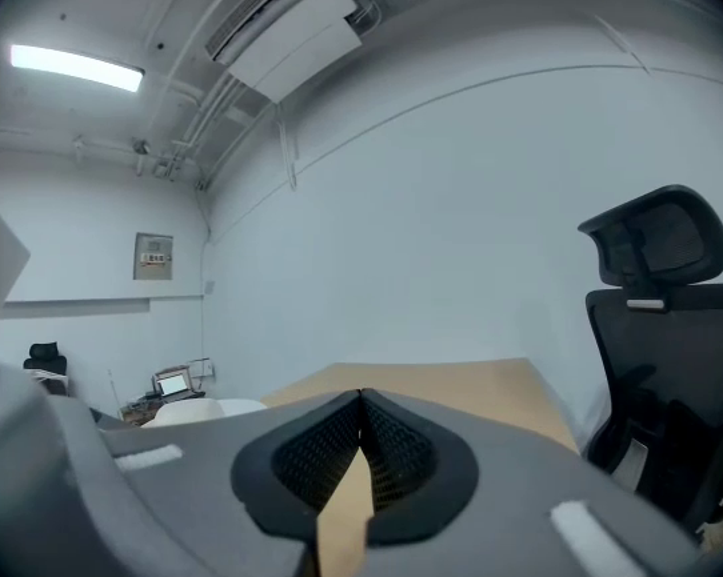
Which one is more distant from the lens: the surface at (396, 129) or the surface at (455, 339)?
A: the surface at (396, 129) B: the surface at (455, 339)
A

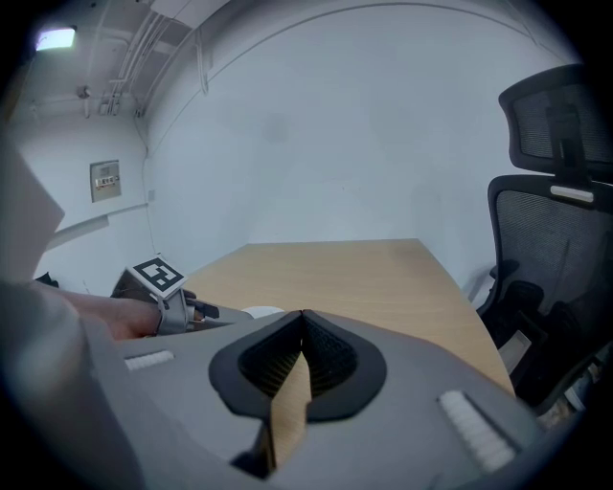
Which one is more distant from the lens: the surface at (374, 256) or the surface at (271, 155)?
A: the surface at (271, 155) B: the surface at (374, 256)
A

